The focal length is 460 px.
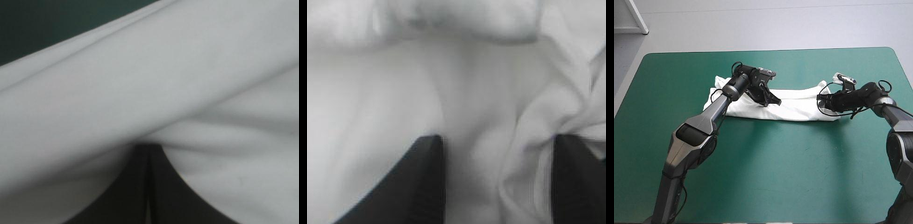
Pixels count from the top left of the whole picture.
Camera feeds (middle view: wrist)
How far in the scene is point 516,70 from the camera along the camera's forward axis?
0.118 m

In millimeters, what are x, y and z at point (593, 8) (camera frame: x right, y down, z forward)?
(33, -25, 107)

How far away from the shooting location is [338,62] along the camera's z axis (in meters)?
0.138

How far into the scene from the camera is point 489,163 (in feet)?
0.399

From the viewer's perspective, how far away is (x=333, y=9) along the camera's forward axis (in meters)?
0.129

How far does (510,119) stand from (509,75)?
0.011 meters

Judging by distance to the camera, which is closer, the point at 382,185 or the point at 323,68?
the point at 382,185

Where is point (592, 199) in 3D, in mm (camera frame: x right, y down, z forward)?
(26, 16, 88)

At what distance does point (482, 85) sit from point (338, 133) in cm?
4.7

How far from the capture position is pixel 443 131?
0.125 metres

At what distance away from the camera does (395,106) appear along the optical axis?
0.433 ft

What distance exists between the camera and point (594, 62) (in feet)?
0.358

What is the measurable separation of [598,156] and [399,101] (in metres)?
0.056

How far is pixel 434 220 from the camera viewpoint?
11.0 cm

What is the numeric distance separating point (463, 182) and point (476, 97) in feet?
0.075

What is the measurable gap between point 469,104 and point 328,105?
45mm

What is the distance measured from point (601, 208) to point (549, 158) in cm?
3.3

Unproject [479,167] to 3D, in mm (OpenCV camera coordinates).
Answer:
(6, 14, 123)

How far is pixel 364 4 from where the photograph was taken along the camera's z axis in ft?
0.417
